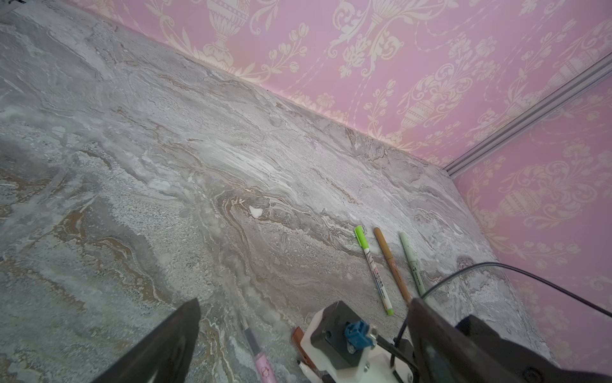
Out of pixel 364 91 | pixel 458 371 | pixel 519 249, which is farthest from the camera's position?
pixel 519 249

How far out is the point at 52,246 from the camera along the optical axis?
0.663ft

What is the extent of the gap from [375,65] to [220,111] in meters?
0.384

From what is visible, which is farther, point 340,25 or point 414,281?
point 340,25

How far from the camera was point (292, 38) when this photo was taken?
470mm

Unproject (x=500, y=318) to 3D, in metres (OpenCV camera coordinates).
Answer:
(0.443, 0.274, 0.480)

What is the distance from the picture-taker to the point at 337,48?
1.615ft

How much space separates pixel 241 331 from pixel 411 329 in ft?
0.675

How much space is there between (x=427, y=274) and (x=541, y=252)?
438 mm

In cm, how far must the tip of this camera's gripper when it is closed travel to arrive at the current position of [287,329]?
19.9

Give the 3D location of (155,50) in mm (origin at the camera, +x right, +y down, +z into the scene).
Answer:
(-283, -245, 408)

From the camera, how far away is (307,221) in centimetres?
36.5

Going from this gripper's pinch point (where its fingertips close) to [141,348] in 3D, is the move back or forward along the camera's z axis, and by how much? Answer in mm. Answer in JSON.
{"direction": "back", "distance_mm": 27}

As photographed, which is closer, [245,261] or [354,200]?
[245,261]

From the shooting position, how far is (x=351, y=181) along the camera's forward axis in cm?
48.7

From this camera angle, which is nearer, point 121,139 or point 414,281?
point 121,139

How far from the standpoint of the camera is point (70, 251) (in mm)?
206

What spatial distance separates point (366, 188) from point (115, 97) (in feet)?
1.569

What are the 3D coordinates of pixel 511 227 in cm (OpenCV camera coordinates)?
(64.4, 11.4, 66.5)

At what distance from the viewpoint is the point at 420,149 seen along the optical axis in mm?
759

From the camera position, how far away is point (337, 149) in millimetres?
529

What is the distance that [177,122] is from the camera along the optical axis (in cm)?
34.6

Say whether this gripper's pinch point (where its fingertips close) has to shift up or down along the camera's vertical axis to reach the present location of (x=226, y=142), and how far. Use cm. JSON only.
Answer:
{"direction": "up", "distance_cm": 12.4}

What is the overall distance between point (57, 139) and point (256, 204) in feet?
0.796

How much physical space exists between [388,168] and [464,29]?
1.095 feet

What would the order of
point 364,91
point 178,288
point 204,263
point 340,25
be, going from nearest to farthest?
point 178,288 < point 204,263 < point 340,25 < point 364,91

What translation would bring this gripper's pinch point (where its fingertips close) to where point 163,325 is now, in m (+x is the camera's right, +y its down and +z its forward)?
(-0.051, -0.004, -0.017)
